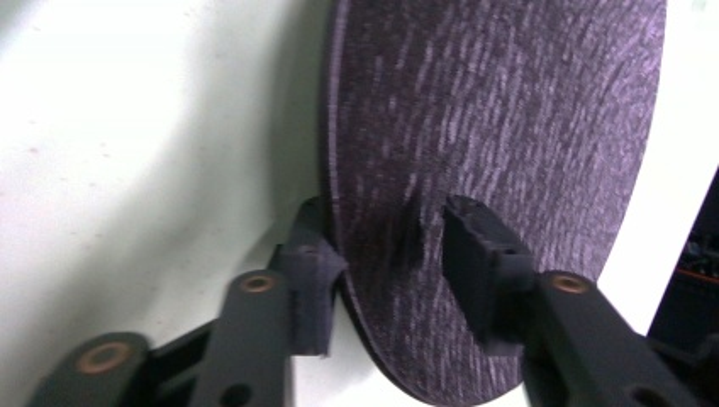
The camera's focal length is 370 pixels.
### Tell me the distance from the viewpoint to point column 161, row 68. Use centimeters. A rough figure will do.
about 7 cm

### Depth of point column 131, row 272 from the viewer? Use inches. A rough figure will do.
about 3 in

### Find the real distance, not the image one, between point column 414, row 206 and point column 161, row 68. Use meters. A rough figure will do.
about 0.06 m

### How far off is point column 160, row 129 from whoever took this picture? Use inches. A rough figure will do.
about 3 in

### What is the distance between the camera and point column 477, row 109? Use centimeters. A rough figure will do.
about 10 cm

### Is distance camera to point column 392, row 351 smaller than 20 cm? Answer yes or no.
yes

